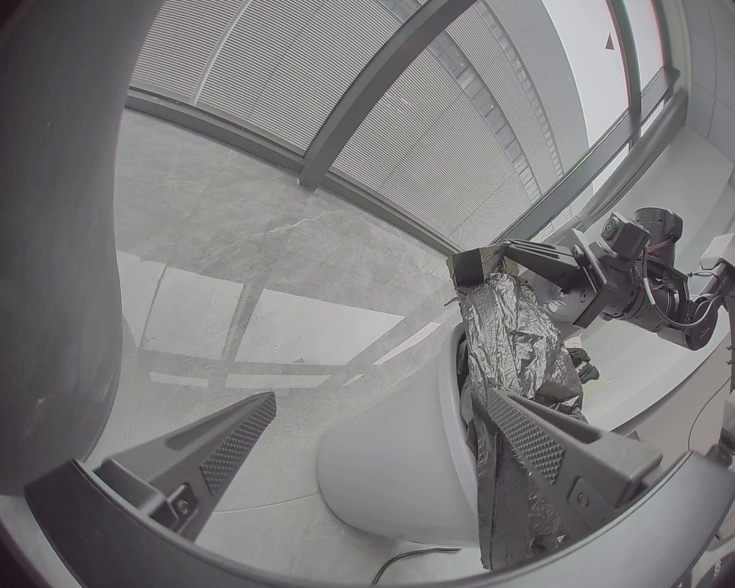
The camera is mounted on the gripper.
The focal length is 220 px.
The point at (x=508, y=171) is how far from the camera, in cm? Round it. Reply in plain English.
The z-distance from the camera to the point at (x=508, y=171) is 105 centimeters.
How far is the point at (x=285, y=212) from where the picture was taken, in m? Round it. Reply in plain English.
In this image, the depth of the point at (x=285, y=212) is roughly 0.57 meters.
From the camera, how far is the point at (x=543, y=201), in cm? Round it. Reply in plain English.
The range from the camera to the point at (x=543, y=201) is 130 centimeters.
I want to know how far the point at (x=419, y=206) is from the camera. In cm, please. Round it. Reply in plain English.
The point at (x=419, y=206) appears at a camera distance of 114 centimeters.
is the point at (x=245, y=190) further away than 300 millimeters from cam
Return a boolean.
True
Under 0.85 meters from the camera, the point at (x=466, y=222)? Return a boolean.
False
